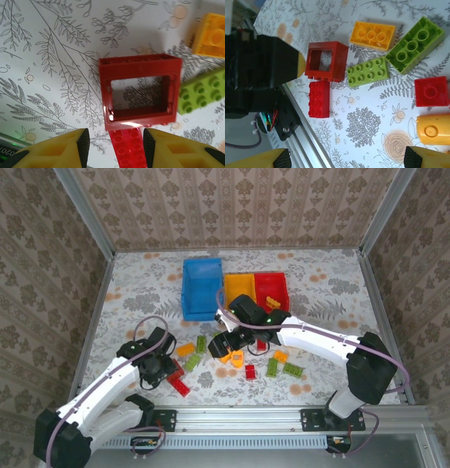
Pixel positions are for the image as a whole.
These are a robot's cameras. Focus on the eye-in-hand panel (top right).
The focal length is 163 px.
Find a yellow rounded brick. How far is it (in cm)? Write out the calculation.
Pixel: (441, 129)
Edge pixels: (443, 113), (443, 145)
Size in the image = 145 − 113 = 32 px
True size ≈ 3.2 cm
Depth = focal length × true size ÷ size in the image = 163 × 3.2 ÷ 32 = 16.3 cm
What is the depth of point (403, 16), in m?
0.22
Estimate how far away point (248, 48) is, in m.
0.17
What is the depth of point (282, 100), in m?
0.35
